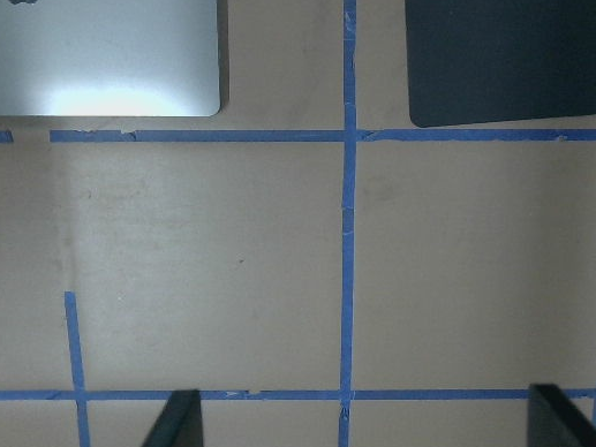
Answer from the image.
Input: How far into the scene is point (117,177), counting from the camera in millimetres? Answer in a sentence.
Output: The camera is separated from point (117,177) by 458 millimeters.
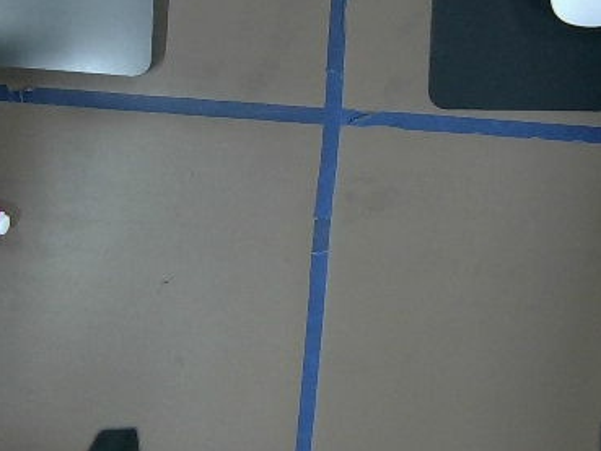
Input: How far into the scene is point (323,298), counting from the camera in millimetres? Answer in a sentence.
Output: The camera is separated from point (323,298) by 472 millimeters.
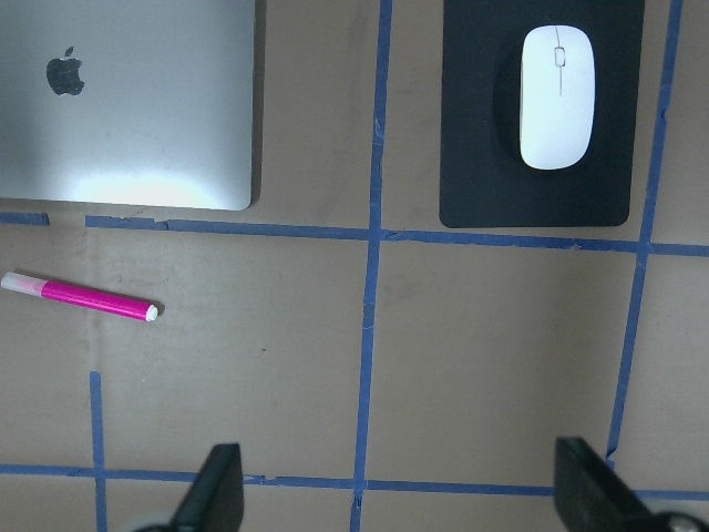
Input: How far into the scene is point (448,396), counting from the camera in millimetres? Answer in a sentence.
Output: The camera is separated from point (448,396) by 475 millimeters.
